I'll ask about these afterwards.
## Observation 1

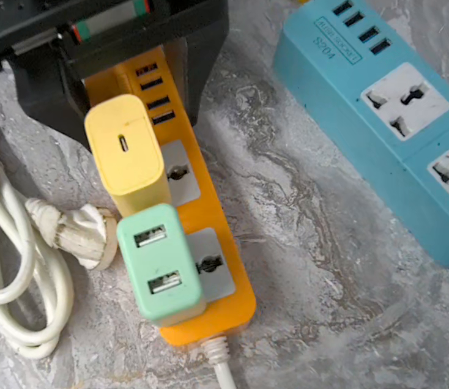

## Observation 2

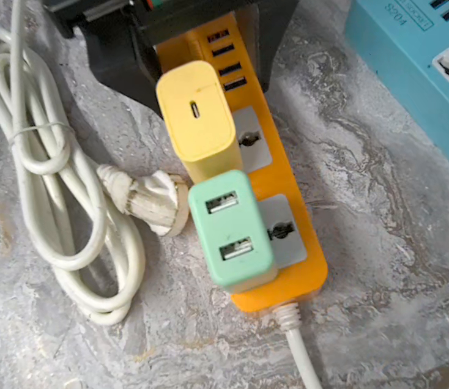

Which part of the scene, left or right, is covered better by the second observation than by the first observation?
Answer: left
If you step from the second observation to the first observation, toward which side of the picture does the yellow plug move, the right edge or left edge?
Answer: left edge
